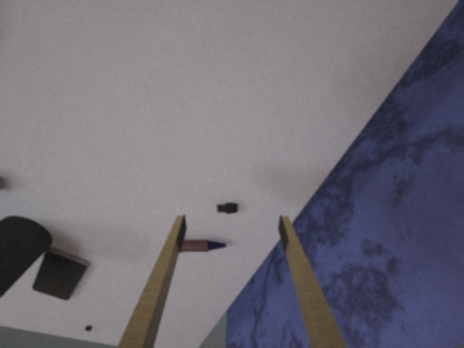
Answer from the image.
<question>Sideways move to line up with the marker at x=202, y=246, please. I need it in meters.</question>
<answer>0.05 meters to the left</answer>
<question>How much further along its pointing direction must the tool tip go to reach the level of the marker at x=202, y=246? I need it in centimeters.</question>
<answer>10 centimeters</answer>
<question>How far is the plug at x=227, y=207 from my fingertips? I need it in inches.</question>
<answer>5 inches</answer>
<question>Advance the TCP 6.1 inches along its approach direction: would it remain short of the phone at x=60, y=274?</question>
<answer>No</answer>
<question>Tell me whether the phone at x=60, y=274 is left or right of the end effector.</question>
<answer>Left</answer>
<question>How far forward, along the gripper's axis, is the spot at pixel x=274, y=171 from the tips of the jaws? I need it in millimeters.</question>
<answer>115 millimeters</answer>
